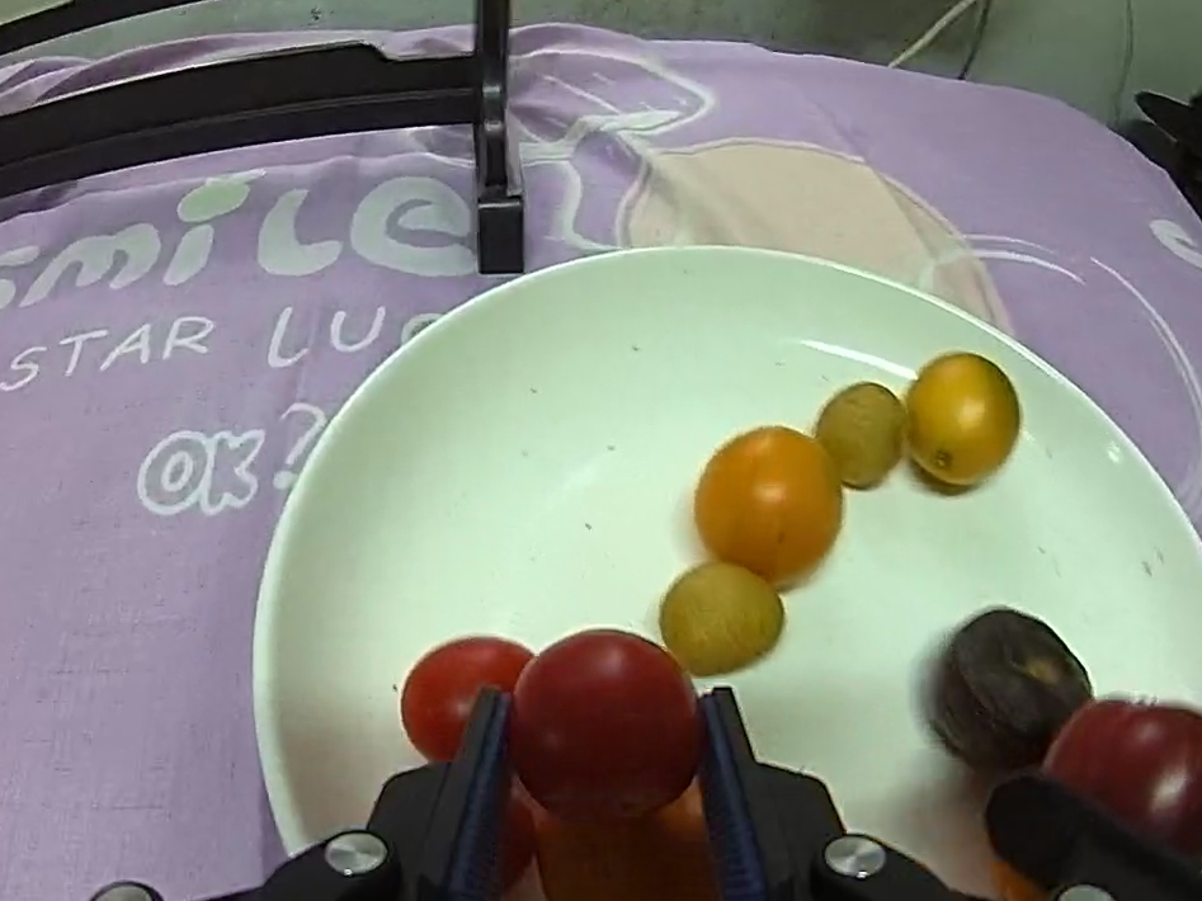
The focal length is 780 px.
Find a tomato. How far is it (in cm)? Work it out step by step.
Location: (603, 721)
Edge pixels: (510, 723), (698, 723)
Size in pixels = 698 - 510 = 188 px
Real size ~ 2.7 cm
Depth = focal length * real size / size in pixels = 780 * 2.7 / 188 = 11.2 cm
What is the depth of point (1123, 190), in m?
0.352
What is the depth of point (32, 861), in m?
0.133
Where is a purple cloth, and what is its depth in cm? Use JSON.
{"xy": [53, 371], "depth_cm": 21.6}
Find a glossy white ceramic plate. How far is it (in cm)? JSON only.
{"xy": [505, 480], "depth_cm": 20.4}
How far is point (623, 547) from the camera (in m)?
0.200
